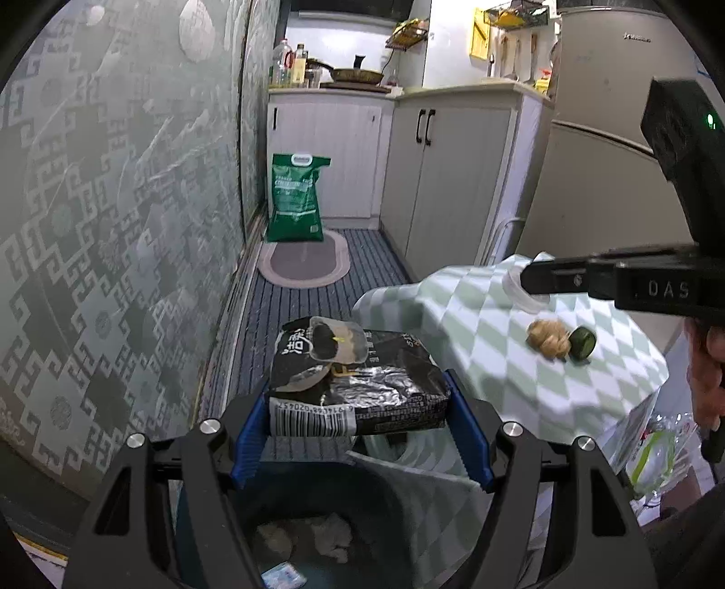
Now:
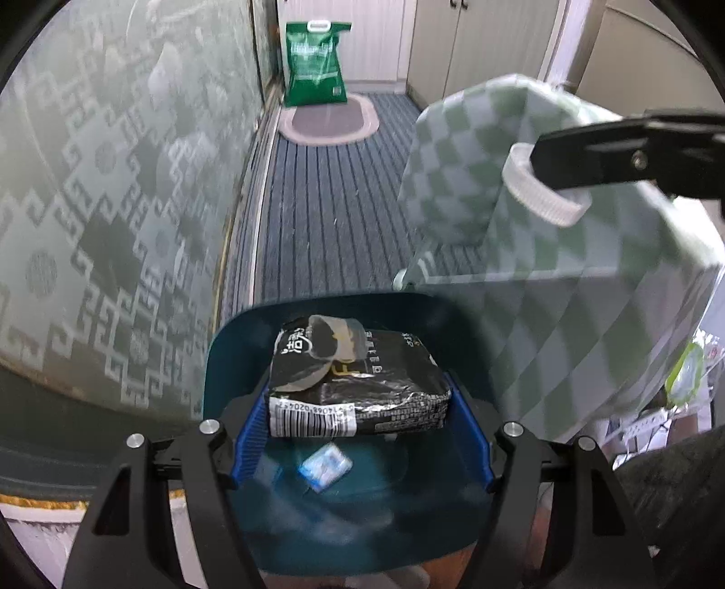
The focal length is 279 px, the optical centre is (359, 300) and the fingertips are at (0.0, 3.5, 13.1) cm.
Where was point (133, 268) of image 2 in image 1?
[124, 412]
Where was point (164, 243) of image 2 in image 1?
[148, 392]
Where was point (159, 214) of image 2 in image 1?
[144, 368]
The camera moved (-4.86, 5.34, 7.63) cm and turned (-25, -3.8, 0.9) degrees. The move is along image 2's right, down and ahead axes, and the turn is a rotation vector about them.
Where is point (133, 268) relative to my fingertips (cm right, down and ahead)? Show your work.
In image 1: (124, 412)
Lens distortion: too large to triangulate
Estimated depth ≈ 18.3 cm
Right of the camera ≈ -19.7 cm
Down from the camera ≈ -2.8 cm
Offset = (right, down, depth) − fingertips = (-19.7, -2.8, 18.3) − (0.0, 3.5, 13.1) = (-19.7, -6.3, 5.2) cm
Is that point where the fingertips would close? no
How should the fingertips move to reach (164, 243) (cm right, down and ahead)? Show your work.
In image 1: (148, 392)
Lens distortion: too large to triangulate
Estimated depth ≈ 23.8 cm
Right of the camera ≈ -20.6 cm
Down from the camera ≈ -6.0 cm
Offset = (right, down, depth) − fingertips = (-20.6, -6.0, 23.8) − (0.0, 3.5, 13.1) = (-20.6, -9.5, 10.7) cm
Is that point where the fingertips would close? no
